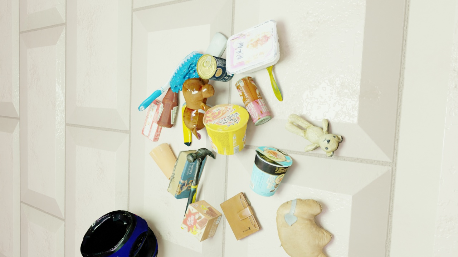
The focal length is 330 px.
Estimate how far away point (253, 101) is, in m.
0.969
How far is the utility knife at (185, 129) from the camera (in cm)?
118.3
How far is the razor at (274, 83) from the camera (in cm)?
97.4
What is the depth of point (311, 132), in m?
0.858
